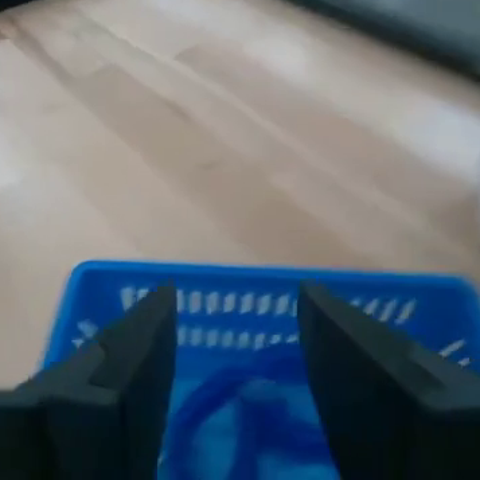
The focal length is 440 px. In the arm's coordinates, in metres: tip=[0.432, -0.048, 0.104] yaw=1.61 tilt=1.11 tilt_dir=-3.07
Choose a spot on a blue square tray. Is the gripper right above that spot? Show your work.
Blue square tray: at (214, 304)
Where the gripper would land: (240, 431)
Offset right in the image ≈ -0.007 m
Offset up in the image ≈ 0.039 m
Image right, in the arm's axes = (cos(yaw), sin(yaw)) = (cos(1.61), sin(1.61)) = (-0.039, 0.999)
Image up, in the arm's axes = (-sin(yaw), cos(yaw)) = (-0.999, -0.039)
Move = offset right · image right + offset up · image up = -0.007 · (-0.039, 0.999) + 0.039 · (-0.999, -0.039) = (-0.039, -0.009) m
Target = tip + move = (0.432, -0.048) + (-0.039, -0.009) = (0.393, -0.057) m
Distance to move = √((-0.039)² + (-0.009)²) = 0.040 m
Lined up (within 0.02 m)? 0.040 ≥ 0.02, so no
